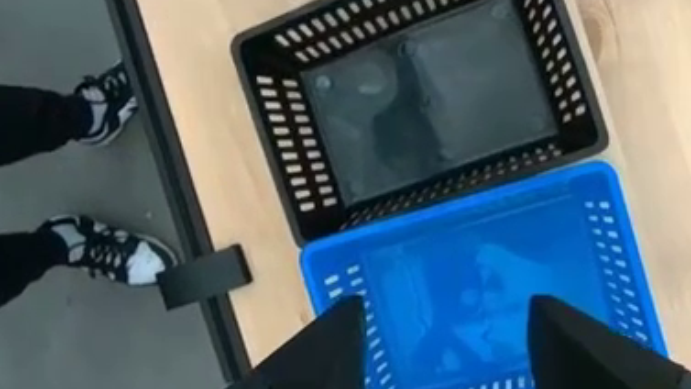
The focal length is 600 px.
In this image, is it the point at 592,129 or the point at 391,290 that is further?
the point at 391,290

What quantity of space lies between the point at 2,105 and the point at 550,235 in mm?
1000

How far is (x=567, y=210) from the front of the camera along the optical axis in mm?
309

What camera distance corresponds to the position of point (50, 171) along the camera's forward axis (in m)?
1.39

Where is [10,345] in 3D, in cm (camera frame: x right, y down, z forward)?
(-76.5, 34.9, 141.7)

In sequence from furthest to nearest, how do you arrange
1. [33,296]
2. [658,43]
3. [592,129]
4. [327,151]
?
[33,296] → [327,151] → [658,43] → [592,129]

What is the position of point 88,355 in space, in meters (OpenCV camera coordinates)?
(-0.564, 0.357, 1.353)

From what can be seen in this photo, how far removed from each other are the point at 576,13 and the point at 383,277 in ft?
0.59

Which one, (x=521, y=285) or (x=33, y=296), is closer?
(x=521, y=285)

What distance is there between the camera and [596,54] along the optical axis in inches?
12.01

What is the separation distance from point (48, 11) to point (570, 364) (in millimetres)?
1577

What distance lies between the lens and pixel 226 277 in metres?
0.37

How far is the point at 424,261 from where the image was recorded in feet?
1.09

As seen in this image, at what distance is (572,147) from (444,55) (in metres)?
0.09

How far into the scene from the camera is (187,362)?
128.2 centimetres

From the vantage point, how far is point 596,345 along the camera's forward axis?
78mm

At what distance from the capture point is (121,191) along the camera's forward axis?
52.34 inches

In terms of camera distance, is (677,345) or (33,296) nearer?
(677,345)

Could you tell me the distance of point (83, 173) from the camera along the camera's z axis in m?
1.36

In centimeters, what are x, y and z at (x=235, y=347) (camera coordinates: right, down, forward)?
(-6.8, 9.7, 37.7)

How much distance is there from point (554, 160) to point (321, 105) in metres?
0.14

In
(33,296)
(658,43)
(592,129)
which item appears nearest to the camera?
(592,129)

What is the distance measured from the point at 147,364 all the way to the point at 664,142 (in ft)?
4.07
